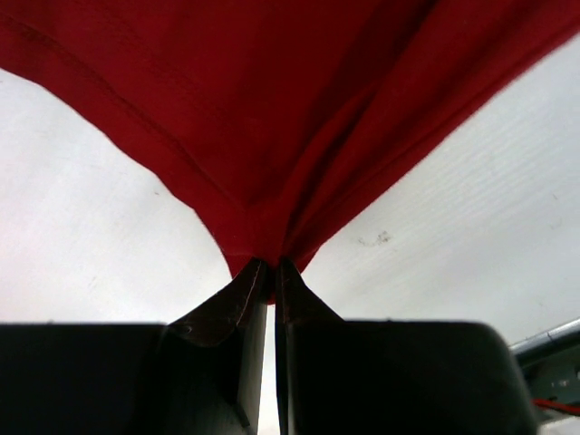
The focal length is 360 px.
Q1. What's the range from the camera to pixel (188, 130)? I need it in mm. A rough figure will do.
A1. 149 millimeters.

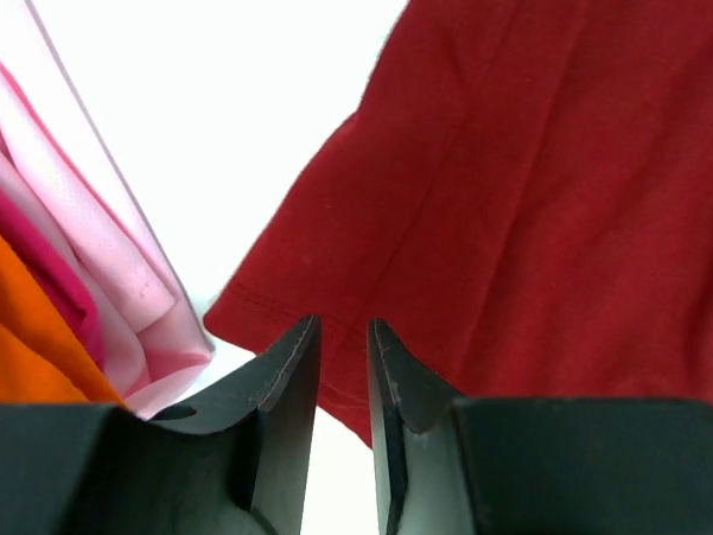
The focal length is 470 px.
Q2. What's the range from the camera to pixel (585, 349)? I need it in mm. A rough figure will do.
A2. 168 millimeters.

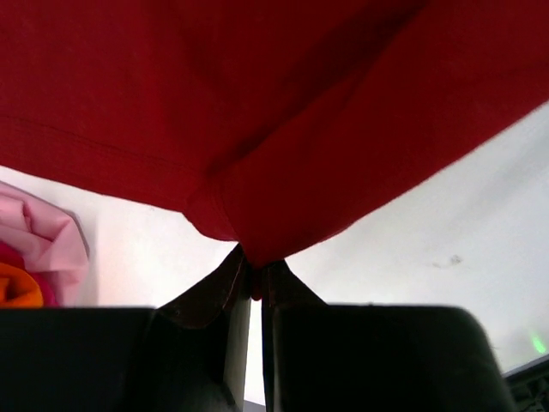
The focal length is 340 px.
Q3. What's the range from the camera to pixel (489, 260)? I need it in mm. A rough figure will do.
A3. 207 millimeters.

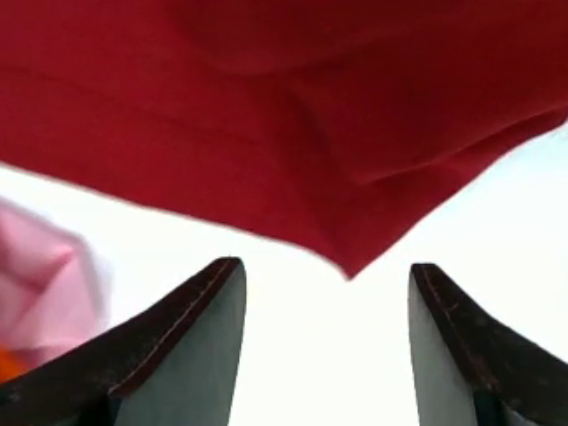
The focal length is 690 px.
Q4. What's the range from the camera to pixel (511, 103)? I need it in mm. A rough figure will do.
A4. 153 millimeters.

